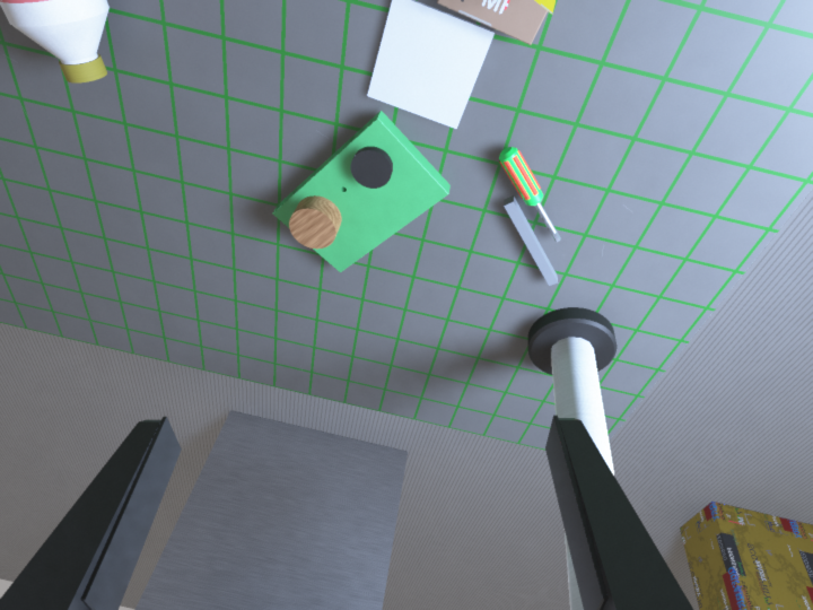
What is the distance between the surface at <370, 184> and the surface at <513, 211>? 127 mm
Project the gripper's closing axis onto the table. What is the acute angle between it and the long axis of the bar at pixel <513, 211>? 58 degrees
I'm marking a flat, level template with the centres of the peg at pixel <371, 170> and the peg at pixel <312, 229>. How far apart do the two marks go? 77 mm
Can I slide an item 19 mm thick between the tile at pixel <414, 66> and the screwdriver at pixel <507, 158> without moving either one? yes
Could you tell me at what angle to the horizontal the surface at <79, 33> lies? 61 degrees
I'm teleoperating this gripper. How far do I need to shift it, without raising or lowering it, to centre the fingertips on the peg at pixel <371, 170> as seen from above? 143 mm
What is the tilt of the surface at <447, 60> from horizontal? 0 degrees
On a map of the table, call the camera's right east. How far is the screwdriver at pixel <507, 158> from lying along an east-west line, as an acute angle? 55 degrees
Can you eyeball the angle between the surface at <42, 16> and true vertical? 71 degrees
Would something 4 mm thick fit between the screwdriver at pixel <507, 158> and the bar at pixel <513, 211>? yes
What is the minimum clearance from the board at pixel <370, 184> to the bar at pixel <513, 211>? 50 mm
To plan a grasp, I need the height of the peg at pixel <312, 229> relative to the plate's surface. 22 mm
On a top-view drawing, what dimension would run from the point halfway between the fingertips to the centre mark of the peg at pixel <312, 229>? 218 mm
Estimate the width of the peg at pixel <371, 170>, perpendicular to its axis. 35 mm
